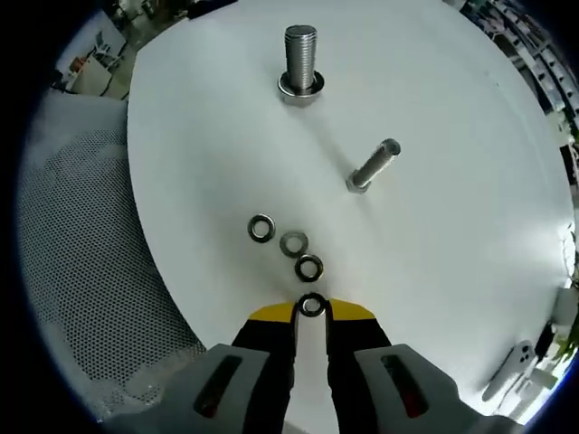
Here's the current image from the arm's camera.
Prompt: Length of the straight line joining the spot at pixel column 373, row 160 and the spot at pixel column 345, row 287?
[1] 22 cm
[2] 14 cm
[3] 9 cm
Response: 3

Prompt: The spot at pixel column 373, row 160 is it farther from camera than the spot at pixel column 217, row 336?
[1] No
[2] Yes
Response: 1

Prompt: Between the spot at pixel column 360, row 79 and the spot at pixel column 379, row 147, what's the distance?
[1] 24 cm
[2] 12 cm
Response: 2

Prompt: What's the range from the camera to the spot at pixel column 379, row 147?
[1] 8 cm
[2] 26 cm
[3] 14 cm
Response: 1

